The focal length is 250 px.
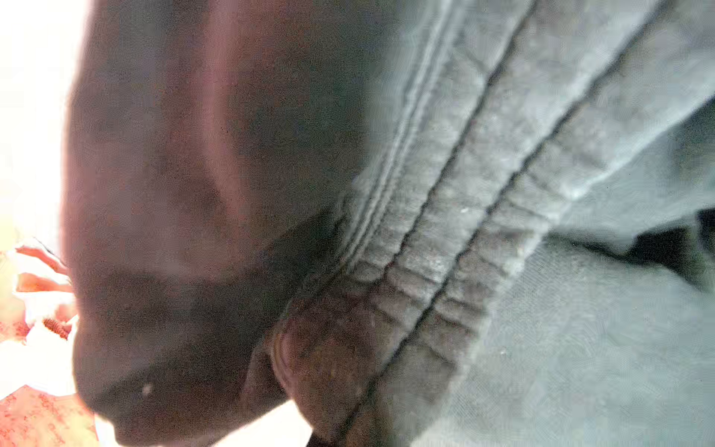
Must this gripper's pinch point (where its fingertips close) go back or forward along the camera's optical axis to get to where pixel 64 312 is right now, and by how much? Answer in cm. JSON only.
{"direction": "forward", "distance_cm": 25.8}

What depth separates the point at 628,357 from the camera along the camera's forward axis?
76 mm

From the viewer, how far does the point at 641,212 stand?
6.6cm

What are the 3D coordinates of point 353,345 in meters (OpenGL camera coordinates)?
(0.000, -0.033, -0.073)

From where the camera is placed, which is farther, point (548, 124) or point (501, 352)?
point (501, 352)

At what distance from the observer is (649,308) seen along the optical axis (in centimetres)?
7.3

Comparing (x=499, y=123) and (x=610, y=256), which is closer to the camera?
(x=499, y=123)

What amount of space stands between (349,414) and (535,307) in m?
0.065

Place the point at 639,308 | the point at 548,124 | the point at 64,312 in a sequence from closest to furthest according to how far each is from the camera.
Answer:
the point at 548,124
the point at 639,308
the point at 64,312

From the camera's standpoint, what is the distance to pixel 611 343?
7.6 centimetres

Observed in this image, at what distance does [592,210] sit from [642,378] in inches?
2.05

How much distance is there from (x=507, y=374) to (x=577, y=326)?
0.089 ft

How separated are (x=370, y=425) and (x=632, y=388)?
0.268ft

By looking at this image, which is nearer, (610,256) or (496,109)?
(496,109)

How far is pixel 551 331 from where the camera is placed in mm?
80

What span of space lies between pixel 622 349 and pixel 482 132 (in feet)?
0.257

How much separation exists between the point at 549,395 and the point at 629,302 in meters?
0.038

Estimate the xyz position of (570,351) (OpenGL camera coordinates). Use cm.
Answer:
(6.9, -3.9, -8.0)

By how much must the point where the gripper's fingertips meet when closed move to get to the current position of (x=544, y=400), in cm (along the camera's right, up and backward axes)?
(6.5, -0.6, 0.9)

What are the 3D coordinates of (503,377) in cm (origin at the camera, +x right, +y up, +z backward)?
(5.2, -5.1, -8.8)

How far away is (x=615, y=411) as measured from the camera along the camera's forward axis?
0.259ft

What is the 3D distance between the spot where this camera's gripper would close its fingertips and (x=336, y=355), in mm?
26

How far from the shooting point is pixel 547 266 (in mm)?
79

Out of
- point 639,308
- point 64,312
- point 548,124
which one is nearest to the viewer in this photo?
point 548,124

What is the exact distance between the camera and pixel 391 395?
6.7cm

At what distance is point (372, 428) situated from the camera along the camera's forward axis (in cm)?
6.2
